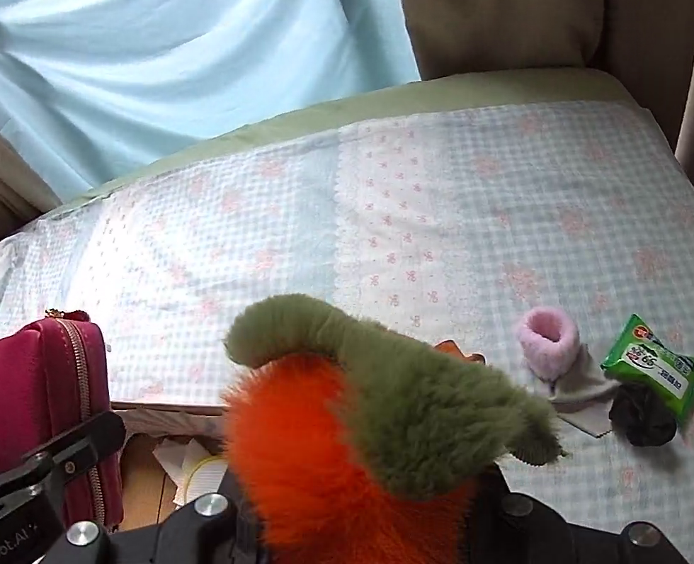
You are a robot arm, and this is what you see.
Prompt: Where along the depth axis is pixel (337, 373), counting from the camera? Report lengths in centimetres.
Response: 8.1cm

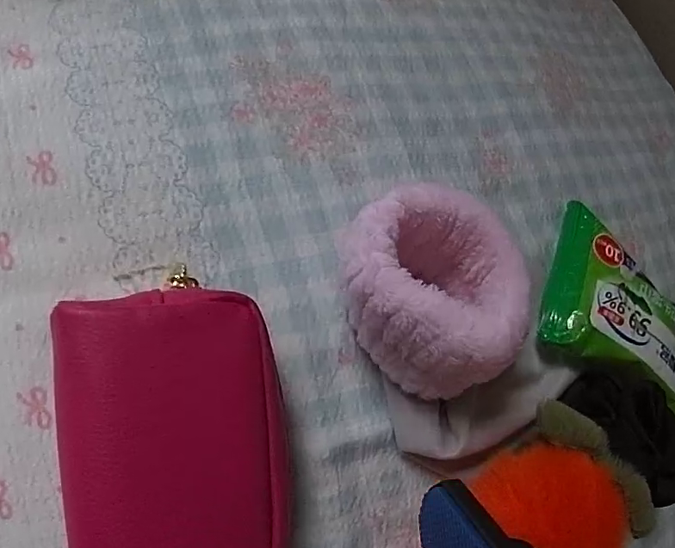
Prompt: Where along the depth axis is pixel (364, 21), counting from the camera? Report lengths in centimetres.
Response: 24.6cm

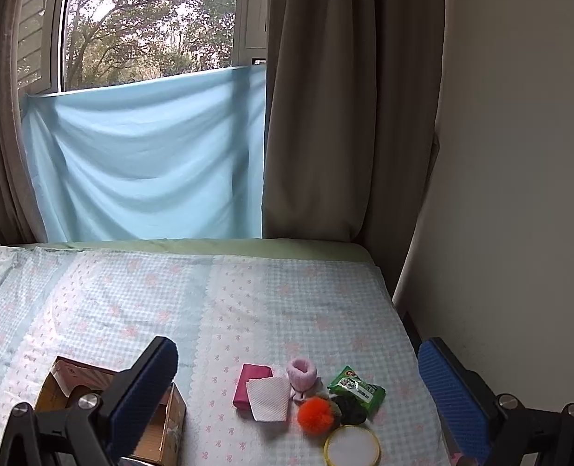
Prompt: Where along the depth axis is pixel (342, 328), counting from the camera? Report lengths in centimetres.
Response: 69.6cm

